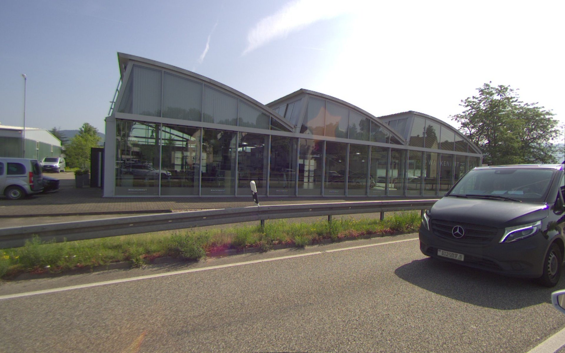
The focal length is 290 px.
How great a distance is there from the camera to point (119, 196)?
13817 mm

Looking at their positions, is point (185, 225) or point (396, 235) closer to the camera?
point (185, 225)

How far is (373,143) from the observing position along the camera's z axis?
69.4ft

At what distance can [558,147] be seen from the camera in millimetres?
53365

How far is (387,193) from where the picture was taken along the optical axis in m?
22.2

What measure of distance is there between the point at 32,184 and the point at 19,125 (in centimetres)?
3796

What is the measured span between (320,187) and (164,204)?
1027 cm

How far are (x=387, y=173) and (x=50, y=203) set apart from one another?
65.8 ft

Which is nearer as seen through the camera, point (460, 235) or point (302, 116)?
point (460, 235)

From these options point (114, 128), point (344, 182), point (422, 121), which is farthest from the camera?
point (422, 121)

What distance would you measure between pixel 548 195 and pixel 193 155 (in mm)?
14123

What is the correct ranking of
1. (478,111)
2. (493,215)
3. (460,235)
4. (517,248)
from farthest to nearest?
(478,111) > (460,235) > (493,215) > (517,248)

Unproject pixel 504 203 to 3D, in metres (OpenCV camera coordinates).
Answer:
(3.62, 0.39, 4.78)

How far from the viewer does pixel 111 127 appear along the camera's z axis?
13592 millimetres

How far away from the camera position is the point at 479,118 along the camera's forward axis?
47234 millimetres

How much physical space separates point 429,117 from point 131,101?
72.2 ft

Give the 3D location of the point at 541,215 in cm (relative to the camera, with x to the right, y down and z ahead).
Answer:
(423, 59, 476)

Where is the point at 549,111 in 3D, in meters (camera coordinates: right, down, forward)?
(52.36, -12.76, 57.23)

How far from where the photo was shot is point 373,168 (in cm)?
3997

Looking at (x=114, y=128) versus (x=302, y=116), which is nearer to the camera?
(x=114, y=128)

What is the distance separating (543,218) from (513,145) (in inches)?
2248

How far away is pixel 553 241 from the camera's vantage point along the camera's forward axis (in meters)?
4.54

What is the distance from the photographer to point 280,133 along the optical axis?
17.5 m
